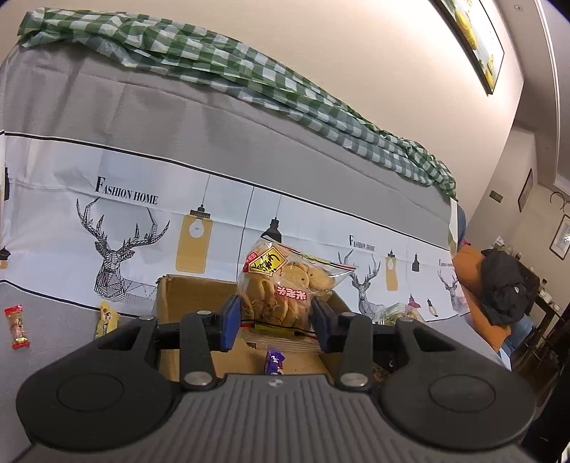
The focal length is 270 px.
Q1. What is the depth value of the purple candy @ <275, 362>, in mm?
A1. It's 333mm away.

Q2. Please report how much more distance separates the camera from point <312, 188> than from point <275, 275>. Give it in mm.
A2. Estimated 466mm.

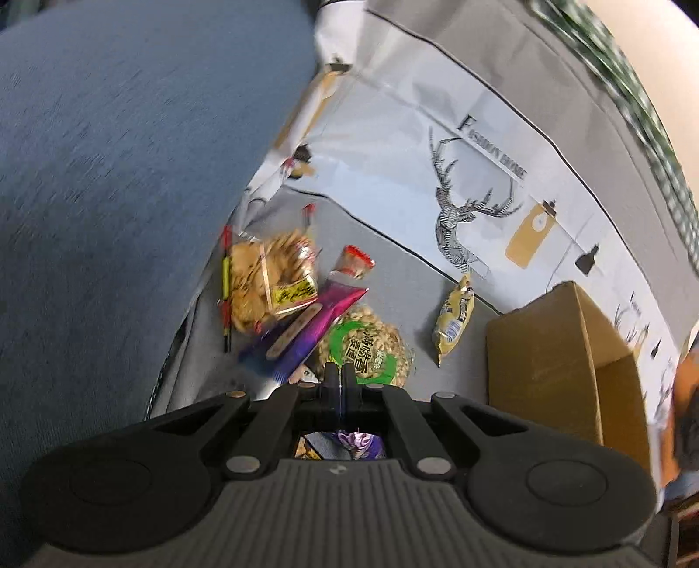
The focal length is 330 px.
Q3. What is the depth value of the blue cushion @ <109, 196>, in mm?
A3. It's 71mm away.

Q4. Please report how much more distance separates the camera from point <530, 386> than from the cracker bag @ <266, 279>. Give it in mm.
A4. Estimated 76mm.

